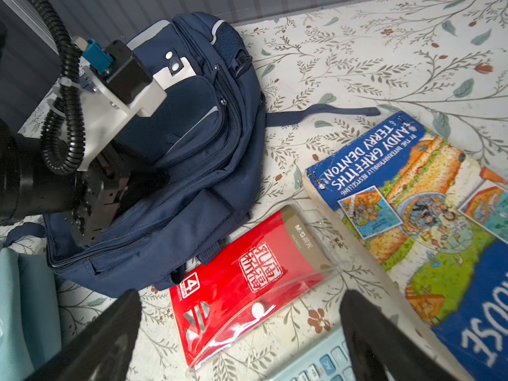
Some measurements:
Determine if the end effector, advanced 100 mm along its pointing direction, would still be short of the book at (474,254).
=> nope
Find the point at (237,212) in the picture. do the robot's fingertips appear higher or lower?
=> In the picture, the robot's fingertips appear lower than the point at (237,212).
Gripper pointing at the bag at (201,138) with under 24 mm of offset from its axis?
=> nope
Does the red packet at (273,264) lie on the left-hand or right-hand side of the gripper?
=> Should be right.
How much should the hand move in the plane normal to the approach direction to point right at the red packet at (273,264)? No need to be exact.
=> Shift 32 mm right and 94 mm down.
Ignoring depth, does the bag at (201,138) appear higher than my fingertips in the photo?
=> Yep.
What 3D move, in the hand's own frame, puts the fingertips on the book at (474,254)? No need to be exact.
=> It's 174 mm right, 41 mm down and 63 mm forward.
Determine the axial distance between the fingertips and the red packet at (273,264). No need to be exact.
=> 104 mm more.
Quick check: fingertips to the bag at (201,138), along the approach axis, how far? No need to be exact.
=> It's 195 mm.
